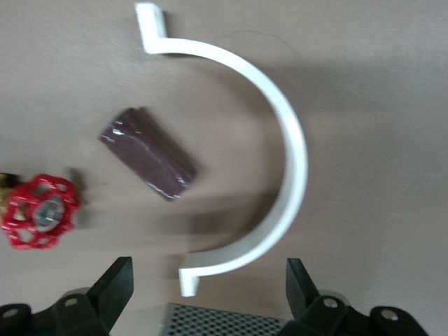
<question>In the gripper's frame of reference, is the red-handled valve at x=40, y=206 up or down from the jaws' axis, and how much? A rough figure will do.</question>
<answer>It's 4cm up in the gripper's frame.</answer>
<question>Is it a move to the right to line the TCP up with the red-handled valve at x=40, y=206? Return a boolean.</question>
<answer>False</answer>
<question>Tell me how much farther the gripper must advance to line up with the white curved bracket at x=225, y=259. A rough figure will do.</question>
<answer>4cm more.</answer>
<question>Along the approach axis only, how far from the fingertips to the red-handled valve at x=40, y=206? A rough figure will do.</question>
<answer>About 1cm along the axis.</answer>
